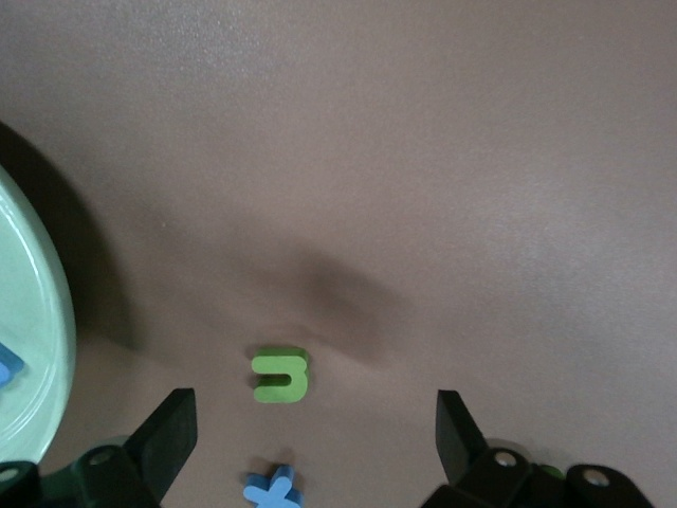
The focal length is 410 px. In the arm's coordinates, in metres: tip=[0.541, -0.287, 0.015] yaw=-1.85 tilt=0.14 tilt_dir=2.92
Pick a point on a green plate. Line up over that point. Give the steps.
Green plate: at (37, 319)
Spot straight below the gripper: (318, 383)
Offset right in the picture ~ -0.118 m
Offset up in the picture ~ 0.036 m
Picture right, in the arm's axes = (cos(yaw), sin(yaw)) = (cos(-1.85), sin(-1.85)) = (-0.276, -0.961)
Picture up, in the arm's axes = (-sin(yaw), cos(yaw)) = (0.961, -0.276)
Move = offset right * picture right + offset up * picture up = -0.118 * (-0.276, -0.961) + 0.036 * (0.961, -0.276) = (0.067, 0.103) m
Goal = tip + move = (0.541, -0.287) + (0.067, 0.103) = (0.608, -0.184) m
Distance to move = sqrt(0.067**2 + 0.103**2) = 0.123 m
Lined up already (within 0.02 m)? 0.123 >= 0.02, so no
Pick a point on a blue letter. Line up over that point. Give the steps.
Blue letter: at (5, 365)
Spot straight below the gripper: (318, 383)
Offset right in the picture ~ -0.130 m
Offset up in the picture ~ 0.018 m
Picture right, in the arm's axes = (cos(yaw), sin(yaw)) = (cos(-1.85), sin(-1.85)) = (-0.276, -0.961)
Picture up, in the arm's axes = (-sin(yaw), cos(yaw)) = (0.961, -0.276)
Move = offset right * picture right + offset up * picture up = -0.130 * (-0.276, -0.961) + 0.018 * (0.961, -0.276) = (0.053, 0.120) m
Goal = tip + move = (0.541, -0.287) + (0.053, 0.120) = (0.594, -0.167) m
Distance to move = sqrt(0.053**2 + 0.120**2) = 0.131 m
Lined up already (within 0.02 m)? 0.131 >= 0.02, so no
